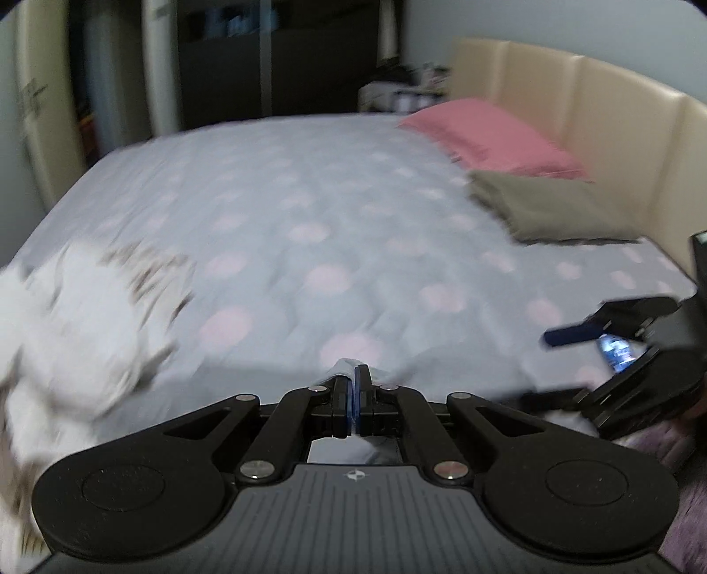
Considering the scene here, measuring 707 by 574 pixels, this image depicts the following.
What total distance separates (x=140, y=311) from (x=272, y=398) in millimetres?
239

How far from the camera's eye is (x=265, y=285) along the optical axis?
1.639 ft

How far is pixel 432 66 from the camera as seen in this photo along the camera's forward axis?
1860 mm

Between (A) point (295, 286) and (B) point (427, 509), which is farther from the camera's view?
(A) point (295, 286)

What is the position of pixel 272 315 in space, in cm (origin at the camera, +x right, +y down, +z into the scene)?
(-11.6, 2.7, 45.2)

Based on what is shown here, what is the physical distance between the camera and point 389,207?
2.385 ft

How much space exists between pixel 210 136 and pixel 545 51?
1496 mm

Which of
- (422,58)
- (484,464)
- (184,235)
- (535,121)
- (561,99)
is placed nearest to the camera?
(484,464)

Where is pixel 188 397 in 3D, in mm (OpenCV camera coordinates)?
(-197, 118, 342)

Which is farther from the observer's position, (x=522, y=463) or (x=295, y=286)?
(x=295, y=286)

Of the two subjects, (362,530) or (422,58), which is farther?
(422,58)

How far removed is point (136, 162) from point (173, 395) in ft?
3.738

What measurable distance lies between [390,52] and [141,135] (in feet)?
8.771

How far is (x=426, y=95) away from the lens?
168.4cm

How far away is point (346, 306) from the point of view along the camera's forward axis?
47.3 cm

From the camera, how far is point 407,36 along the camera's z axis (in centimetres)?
200.3

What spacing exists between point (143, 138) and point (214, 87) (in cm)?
154.0

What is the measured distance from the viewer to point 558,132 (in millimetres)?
1030

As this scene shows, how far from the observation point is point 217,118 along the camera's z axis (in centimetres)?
203.8

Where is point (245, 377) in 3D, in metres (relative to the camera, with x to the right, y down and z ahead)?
(-0.132, 0.097, 0.372)

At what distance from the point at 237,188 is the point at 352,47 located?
78.25 inches

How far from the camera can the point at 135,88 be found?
7.753 ft

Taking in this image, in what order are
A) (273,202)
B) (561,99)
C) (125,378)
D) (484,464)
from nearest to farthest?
(484,464) < (125,378) < (273,202) < (561,99)
